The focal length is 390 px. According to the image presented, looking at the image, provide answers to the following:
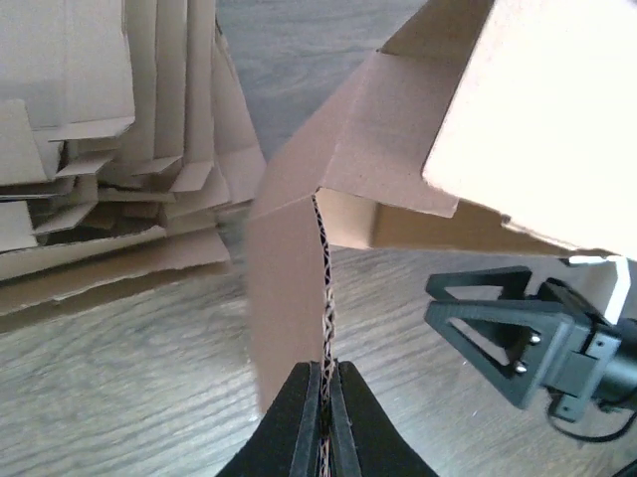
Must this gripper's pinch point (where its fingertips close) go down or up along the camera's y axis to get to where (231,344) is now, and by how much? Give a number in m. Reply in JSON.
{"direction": "down", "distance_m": 0.053}

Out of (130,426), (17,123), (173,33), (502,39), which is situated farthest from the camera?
(173,33)

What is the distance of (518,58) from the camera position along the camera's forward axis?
0.072m

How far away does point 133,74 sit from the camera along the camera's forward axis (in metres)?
0.333

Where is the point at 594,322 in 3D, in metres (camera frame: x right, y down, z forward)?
(0.164, 0.049, 0.233)

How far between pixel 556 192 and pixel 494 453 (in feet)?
1.290

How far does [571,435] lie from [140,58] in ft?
1.857

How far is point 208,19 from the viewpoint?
35.8 cm

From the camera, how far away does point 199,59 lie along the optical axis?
349mm

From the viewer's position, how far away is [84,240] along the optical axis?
0.272 metres

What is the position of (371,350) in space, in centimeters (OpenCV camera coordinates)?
(4.6, 10.2, 36.8)

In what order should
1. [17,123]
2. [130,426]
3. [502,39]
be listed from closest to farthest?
1. [502,39]
2. [17,123]
3. [130,426]

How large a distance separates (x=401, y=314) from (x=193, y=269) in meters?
0.204

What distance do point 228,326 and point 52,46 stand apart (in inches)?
9.91

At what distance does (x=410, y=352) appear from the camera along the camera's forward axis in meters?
0.379

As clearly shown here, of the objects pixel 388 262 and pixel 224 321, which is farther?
pixel 388 262

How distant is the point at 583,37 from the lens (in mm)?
71

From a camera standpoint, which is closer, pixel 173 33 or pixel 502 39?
pixel 502 39

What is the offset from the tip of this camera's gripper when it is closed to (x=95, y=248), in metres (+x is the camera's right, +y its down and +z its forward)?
(-0.156, -0.030, 0.169)

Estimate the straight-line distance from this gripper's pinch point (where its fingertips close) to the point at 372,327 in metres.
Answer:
0.287

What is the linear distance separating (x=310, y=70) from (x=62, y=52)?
0.749 ft

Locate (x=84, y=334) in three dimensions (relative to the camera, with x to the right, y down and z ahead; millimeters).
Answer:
(-187, 73, 303)

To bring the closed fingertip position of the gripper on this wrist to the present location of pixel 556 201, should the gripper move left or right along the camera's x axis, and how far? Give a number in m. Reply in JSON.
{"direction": "right", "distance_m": 0.047}

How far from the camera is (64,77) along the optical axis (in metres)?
0.278

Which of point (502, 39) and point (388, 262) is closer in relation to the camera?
point (502, 39)

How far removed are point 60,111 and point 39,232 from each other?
96 millimetres

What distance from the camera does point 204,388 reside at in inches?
12.58
